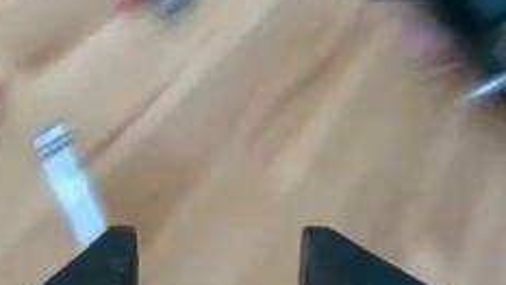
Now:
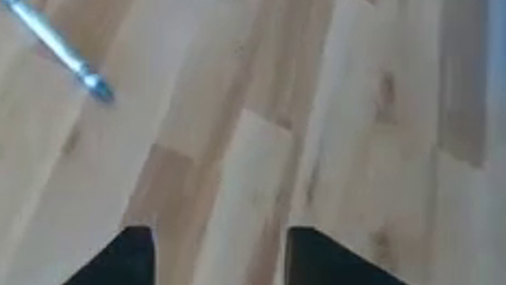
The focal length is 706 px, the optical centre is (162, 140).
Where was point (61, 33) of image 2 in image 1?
[104, 202]
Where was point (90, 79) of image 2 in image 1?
hidden
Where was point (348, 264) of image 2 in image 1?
on the gripper
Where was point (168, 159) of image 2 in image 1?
out of view
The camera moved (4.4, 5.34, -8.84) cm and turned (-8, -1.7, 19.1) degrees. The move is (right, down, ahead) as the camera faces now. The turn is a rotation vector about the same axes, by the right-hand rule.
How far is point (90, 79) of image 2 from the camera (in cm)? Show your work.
In image 1: hidden, so can't triangulate
Depth by eye ~ 39.5 cm
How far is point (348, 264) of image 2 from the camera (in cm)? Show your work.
In image 1: it moves with the camera, so can't triangulate
Depth by eye ~ 8.9 cm
